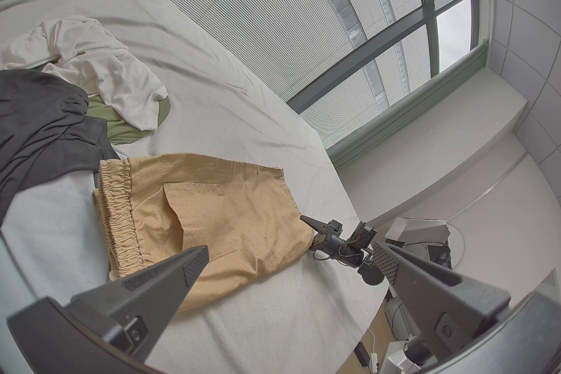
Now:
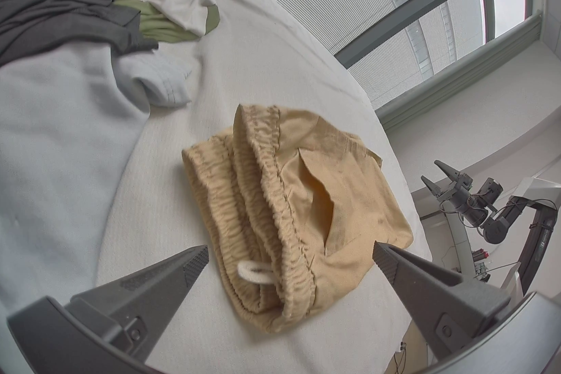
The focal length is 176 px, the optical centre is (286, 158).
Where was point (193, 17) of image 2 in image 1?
[147, 117]
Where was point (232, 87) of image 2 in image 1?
hidden
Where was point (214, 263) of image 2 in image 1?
hidden
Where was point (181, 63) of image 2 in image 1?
hidden
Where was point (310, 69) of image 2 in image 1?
[252, 133]
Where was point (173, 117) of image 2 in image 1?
hidden
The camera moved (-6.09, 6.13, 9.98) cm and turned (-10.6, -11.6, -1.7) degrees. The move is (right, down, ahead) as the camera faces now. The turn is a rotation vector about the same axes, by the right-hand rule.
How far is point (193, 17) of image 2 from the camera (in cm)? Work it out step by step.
Match in image 1: (147, 117)
Lens distortion: too large to triangulate
Estimated depth ≈ 18.4 cm
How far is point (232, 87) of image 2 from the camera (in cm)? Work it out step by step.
Match in image 1: hidden, so can't triangulate
Estimated depth ≈ 20.8 cm
